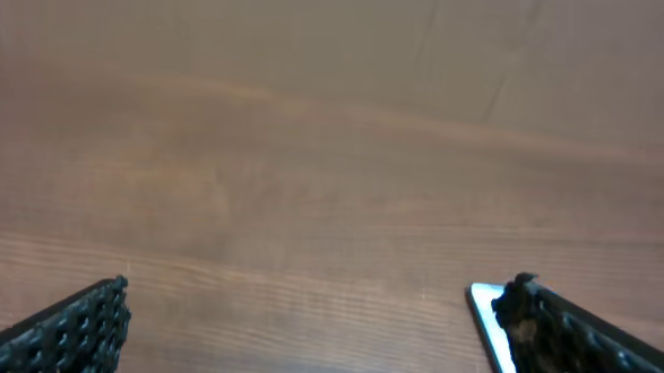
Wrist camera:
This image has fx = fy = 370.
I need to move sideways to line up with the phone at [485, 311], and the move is 15 centimeters to the right.
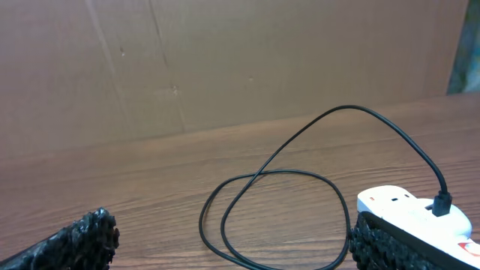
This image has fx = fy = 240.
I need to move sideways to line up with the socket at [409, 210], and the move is 17 centimeters to the right.
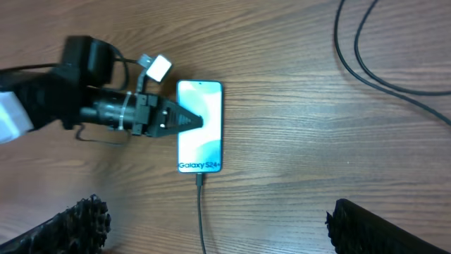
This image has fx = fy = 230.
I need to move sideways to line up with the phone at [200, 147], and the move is 4 centimeters to the left.
